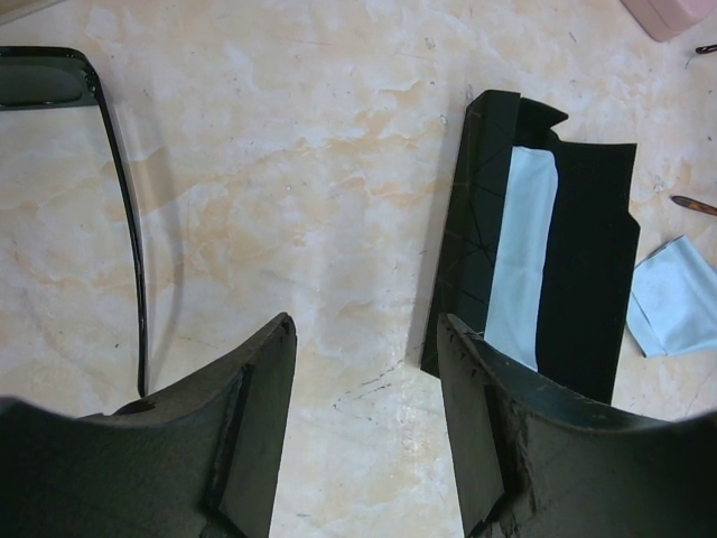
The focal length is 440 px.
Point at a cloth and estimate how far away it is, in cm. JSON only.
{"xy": [673, 296], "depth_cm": 29.5}
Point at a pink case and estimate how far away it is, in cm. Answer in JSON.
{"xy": [663, 19], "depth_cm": 29.1}
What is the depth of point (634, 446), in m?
0.04
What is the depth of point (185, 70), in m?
0.22
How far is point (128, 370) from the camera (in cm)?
21.0
